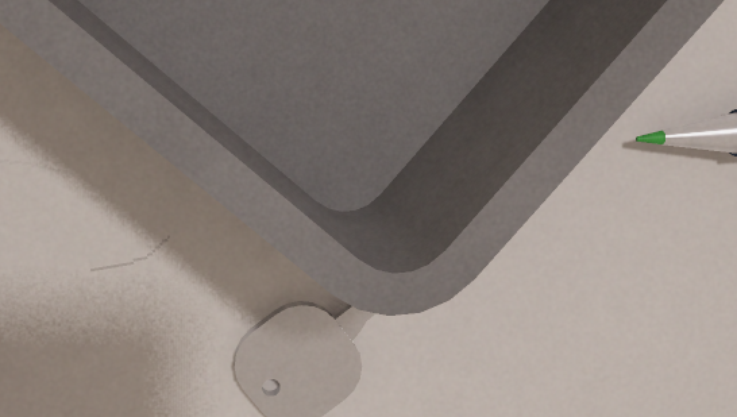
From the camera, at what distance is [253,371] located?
18.7 centimetres

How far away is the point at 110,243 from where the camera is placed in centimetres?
17.9

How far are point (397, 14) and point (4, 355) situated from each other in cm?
10.8

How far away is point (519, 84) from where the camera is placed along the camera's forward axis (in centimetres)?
16.3

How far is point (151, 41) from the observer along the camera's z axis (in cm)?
17.0

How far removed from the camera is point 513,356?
201mm

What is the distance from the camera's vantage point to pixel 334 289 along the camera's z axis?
135 mm

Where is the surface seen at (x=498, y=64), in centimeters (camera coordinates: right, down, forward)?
(2.6, -2.9, 18.1)

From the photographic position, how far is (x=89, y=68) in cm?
12.1

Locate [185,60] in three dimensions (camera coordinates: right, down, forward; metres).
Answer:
(-0.036, -0.029, 0.172)

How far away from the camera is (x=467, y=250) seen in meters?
0.137

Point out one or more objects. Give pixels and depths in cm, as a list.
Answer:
- key (301, 360): 18.8 cm

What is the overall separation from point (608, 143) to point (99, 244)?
0.111 metres
